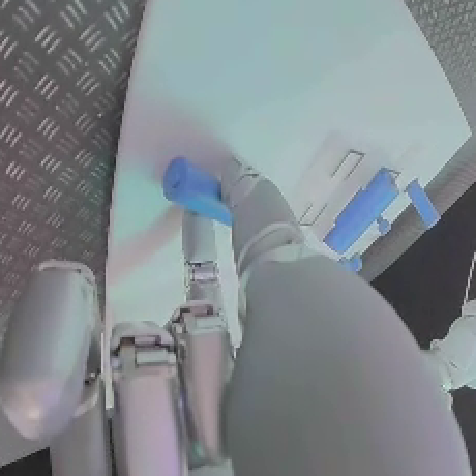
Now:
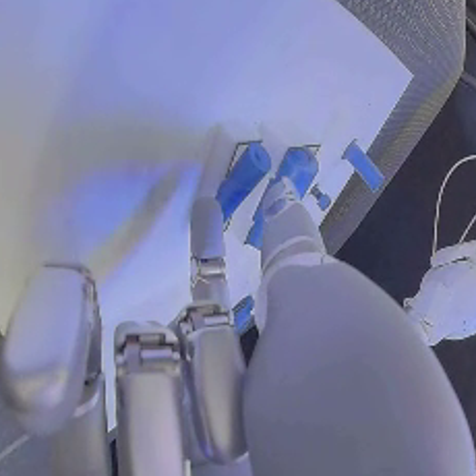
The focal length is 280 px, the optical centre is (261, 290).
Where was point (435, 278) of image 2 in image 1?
[464, 325]
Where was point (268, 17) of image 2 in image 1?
[393, 56]
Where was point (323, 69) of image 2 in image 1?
[414, 108]
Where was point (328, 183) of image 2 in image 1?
[389, 210]
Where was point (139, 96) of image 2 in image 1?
[302, 81]
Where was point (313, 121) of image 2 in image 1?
[395, 149]
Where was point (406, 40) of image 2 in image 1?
[474, 99]
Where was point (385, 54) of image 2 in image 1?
[457, 108]
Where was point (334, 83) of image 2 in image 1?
[417, 122]
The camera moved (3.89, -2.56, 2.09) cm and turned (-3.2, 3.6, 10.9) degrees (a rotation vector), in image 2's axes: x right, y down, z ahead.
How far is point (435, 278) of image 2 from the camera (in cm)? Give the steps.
Same point in image 1: (464, 325)
Lens distortion: too large to triangulate
Depth ≈ 34.6 cm
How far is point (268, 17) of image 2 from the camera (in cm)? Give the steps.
Same point in image 1: (393, 56)
Lens distortion: too large to triangulate
Depth ≈ 9.5 cm
